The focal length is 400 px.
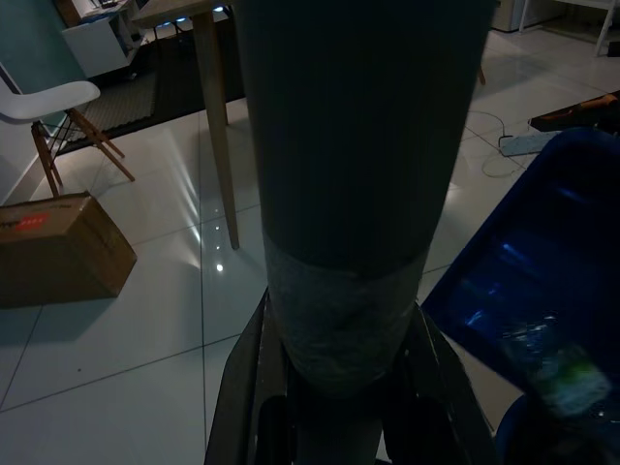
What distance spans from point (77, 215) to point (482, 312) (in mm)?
1111

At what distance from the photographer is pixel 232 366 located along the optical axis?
0.250 feet

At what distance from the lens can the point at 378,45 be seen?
0.153 ft

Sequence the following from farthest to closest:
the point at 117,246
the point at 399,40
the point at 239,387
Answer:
the point at 117,246 → the point at 239,387 → the point at 399,40

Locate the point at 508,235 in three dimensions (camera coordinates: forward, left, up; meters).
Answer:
(0.424, -0.211, -0.004)

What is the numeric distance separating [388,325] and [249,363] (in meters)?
0.026

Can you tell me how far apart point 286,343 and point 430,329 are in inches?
1.12

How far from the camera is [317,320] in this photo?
6.1 cm

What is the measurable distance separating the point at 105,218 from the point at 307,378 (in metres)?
1.335

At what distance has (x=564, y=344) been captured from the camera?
40.8cm

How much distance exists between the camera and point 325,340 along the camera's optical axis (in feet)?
0.206

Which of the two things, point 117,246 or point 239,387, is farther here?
point 117,246

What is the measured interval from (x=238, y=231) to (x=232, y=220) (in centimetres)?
12.3

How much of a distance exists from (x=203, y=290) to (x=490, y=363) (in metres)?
0.898

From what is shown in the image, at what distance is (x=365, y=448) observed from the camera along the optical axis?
0.086m

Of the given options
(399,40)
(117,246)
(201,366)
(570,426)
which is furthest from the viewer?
(117,246)

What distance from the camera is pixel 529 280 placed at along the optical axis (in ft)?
1.381

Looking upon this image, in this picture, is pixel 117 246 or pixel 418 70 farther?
pixel 117 246

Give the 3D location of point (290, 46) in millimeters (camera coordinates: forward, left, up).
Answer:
(49, 3, 23)

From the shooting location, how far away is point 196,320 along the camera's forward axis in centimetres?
109.3

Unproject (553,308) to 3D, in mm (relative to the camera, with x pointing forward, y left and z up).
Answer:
(413, -255, -81)

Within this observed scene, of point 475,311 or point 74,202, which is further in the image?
point 74,202

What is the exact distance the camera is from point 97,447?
0.870 metres
